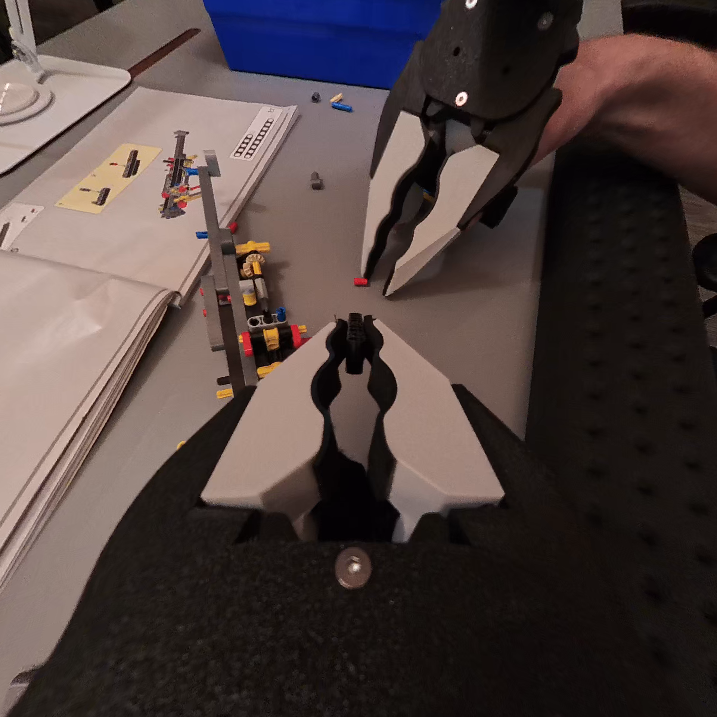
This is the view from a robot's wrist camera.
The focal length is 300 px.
The camera's distance to the pin at pixel x=360, y=282 comes out to 0.22 meters.
Seen from the camera, the black mat at pixel x=620, y=349 lies at a depth of 0.18 meters.
In camera coordinates, the white tray at pixel x=58, y=89 has a depth of 0.35 meters.
